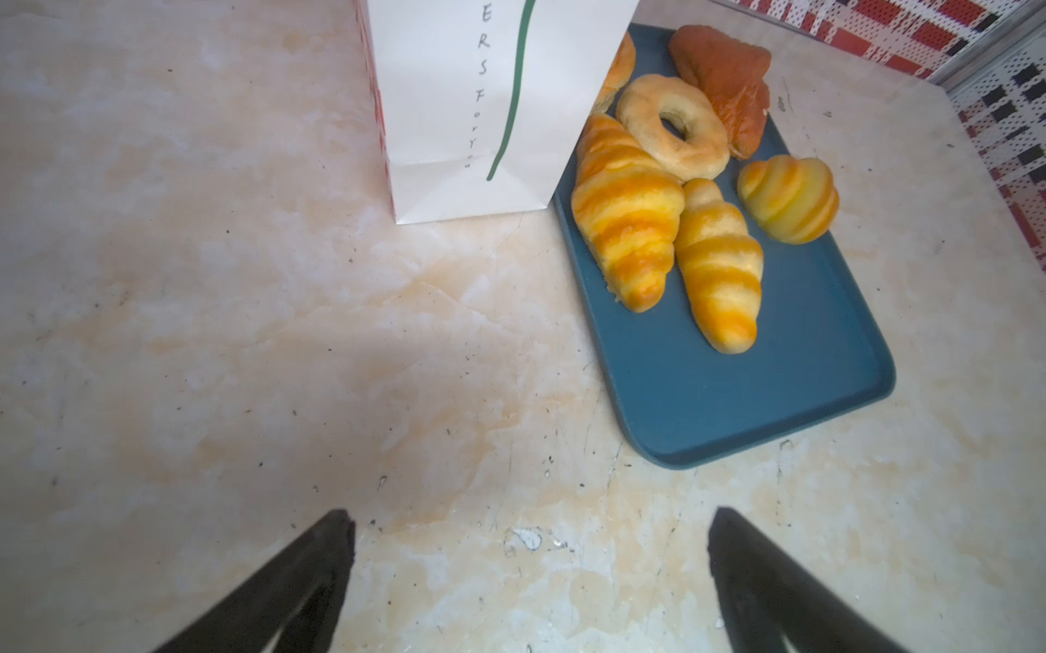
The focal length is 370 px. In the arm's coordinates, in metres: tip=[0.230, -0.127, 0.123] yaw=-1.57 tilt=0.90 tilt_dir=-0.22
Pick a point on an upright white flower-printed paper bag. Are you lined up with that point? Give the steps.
Upright white flower-printed paper bag: pixel (453, 112)
Where the gripper would land, going straight down: (469, 512)
Error right in the picture ~ -0.028 m
Error up in the picture ~ 0.164 m
Picture right, in the arm's axes = (cos(yaw), sin(yaw)) = (cos(-1.57), sin(-1.57)) = (0.001, -1.000)
Picture up, in the arm's axes = (-sin(yaw), cos(yaw)) = (1.000, 0.001)
Move = error right * picture right + error up * picture up = -0.028 * (0.001, -1.000) + 0.164 * (1.000, 0.001) = (0.164, 0.028) m
Target = tip + move = (0.230, -0.127) + (0.164, 0.028) = (0.394, -0.099) m
Length of the move = sqrt(0.164**2 + 0.028**2) = 0.166 m
Lined up (within 0.02 m)? 0.166 >= 0.02, so no
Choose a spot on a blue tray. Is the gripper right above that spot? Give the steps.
Blue tray: pixel (736, 406)
Where the gripper would land, going straight down: (469, 512)
Error right in the picture ~ 0.189 m
Error up in the picture ~ 0.060 m
Picture right, in the arm's axes = (cos(yaw), sin(yaw)) = (cos(-1.57), sin(-1.57)) = (0.001, -1.000)
Picture up, in the arm's axes = (-sin(yaw), cos(yaw)) = (1.000, 0.001)
Move = error right * picture right + error up * picture up = 0.189 * (0.001, -1.000) + 0.060 * (1.000, 0.001) = (0.060, -0.189) m
Target = tip + move = (0.230, -0.127) + (0.060, -0.189) = (0.290, -0.316) m
Length of the move = sqrt(0.060**2 + (-0.189)**2) = 0.198 m
Lined up (within 0.02 m)? 0.198 >= 0.02, so no
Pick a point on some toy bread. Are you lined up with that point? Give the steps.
Toy bread: pixel (625, 216)
Where the gripper would land, going straight down: (469, 512)
Error right in the picture ~ 0.088 m
Error up in the picture ~ 0.165 m
Picture right, in the arm's axes = (cos(yaw), sin(yaw)) = (cos(-1.57), sin(-1.57)) = (0.001, -1.000)
Picture up, in the arm's axes = (-sin(yaw), cos(yaw)) = (1.000, 0.001)
Move = error right * picture right + error up * picture up = 0.088 * (0.001, -1.000) + 0.165 * (1.000, 0.001) = (0.165, -0.088) m
Target = tip + move = (0.230, -0.127) + (0.165, -0.088) = (0.395, -0.215) m
Length of the move = sqrt(0.165**2 + (-0.088)**2) = 0.187 m
Lined up (within 0.02 m)? 0.187 >= 0.02, so no
